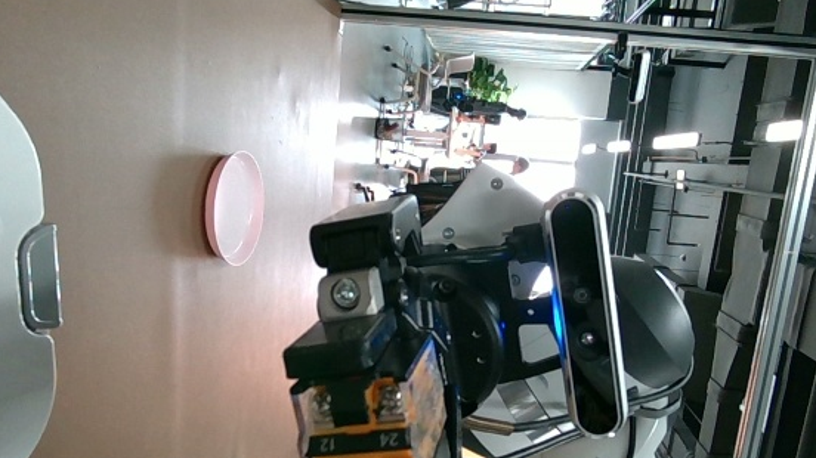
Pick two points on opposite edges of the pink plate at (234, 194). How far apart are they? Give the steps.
Real span ≈ 16.6 cm
Edges: (235, 154), (235, 265)
Span in the image = 265 − 154 = 111 px
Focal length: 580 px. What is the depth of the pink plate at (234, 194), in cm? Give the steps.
Distance from the camera = focal length × real span ÷ span in the image = 580 × 16.6 ÷ 111 = 86.7 cm
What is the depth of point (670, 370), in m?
0.291
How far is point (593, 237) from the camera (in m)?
0.210
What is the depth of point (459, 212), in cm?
26.0
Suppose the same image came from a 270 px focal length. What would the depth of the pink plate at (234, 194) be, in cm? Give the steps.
Distance from the camera = focal length × real span ÷ span in the image = 270 × 16.6 ÷ 111 = 40.4 cm
